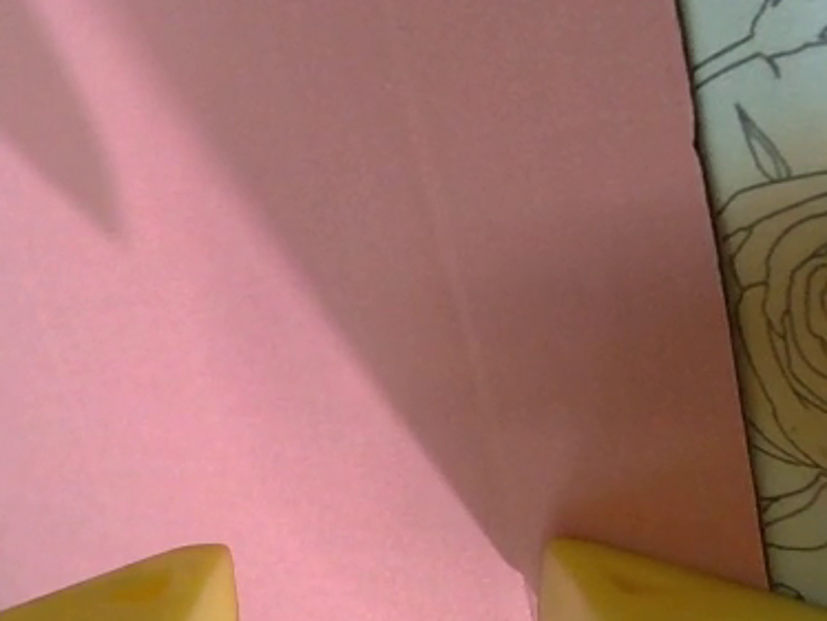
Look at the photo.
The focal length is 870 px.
Question: The cardboard at (191, 100) - right of the hand or not? Answer yes or no.
Answer: No

Question: Determine the axial distance between the fingertips and the cardboard at (191, 100). Round it. Tell me briefly.
Answer: Estimated 0.03 meters.

Question: What's the vertical misalignment between the gripper heading and the cardboard at (191, 100), seen in the wrist cam? Round it. Tell me briefly.
Answer: Target offset 0.04 meters up.

